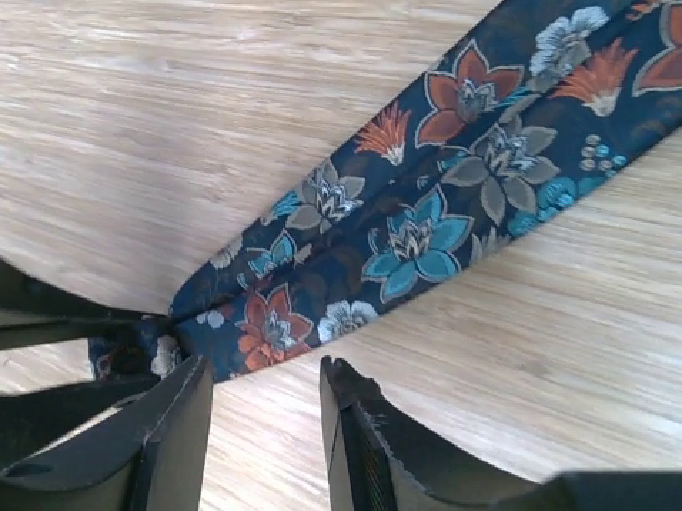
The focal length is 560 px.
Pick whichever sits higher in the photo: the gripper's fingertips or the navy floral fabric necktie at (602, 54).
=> In the photo, the navy floral fabric necktie at (602, 54) appears higher than the gripper's fingertips.
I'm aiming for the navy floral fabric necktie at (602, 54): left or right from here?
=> Confirmed: right.
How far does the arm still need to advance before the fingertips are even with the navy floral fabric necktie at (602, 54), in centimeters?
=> About 6.4 centimeters.
